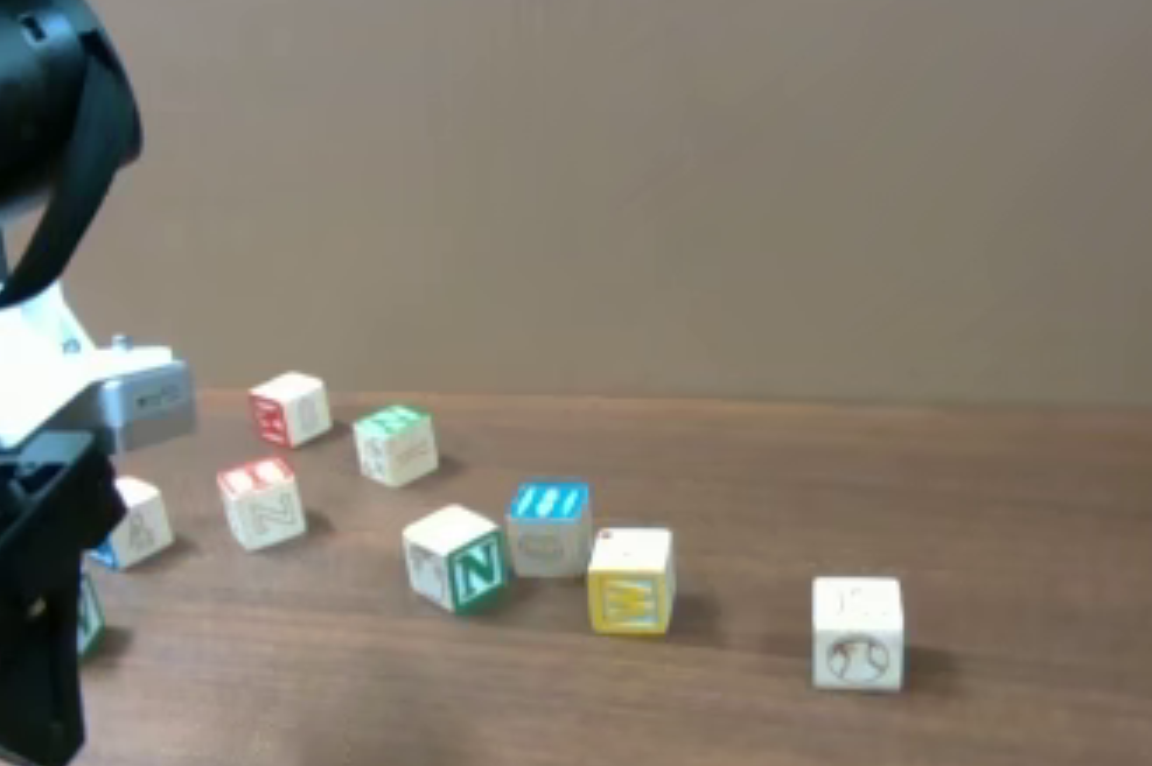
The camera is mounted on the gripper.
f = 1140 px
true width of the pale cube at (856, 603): 3 cm
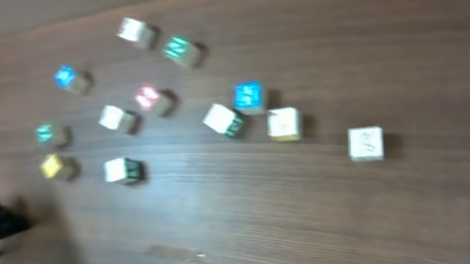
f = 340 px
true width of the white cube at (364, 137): 3 cm
